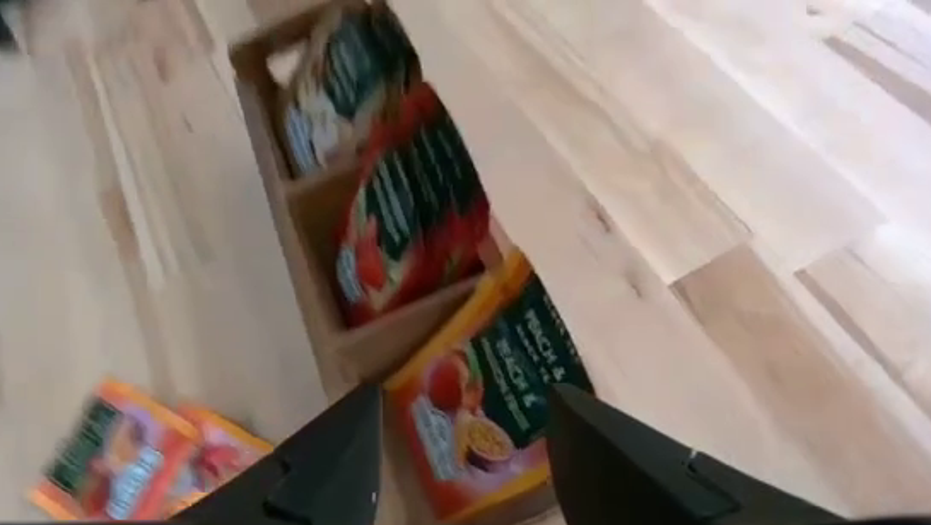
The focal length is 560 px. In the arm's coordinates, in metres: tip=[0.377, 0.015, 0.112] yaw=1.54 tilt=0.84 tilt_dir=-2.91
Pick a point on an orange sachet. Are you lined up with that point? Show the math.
Orange sachet: at (482, 407)
Spot straight below the gripper: (520, 467)
Error right in the image: about -0.012 m
Error up in the image: about 0.021 m
Image right, in the arm's axes = (cos(yaw), sin(yaw)) = (cos(1.54), sin(1.54)) = (0.031, 1.000)
Image up, in the arm's axes = (-sin(yaw), cos(yaw)) = (-1.000, 0.031)
Move = error right * image right + error up * image up = -0.012 * (0.031, 1.000) + 0.021 * (-1.000, 0.031) = (-0.021, -0.011) m
Target = tip + move = (0.377, 0.015) + (-0.021, -0.011) = (0.356, 0.004) m
Distance to move = sqrt((-0.021)^2 + (-0.011)^2) = 0.024 m
Lined up (within 0.02 m)? 0.024 >= 0.02, so no
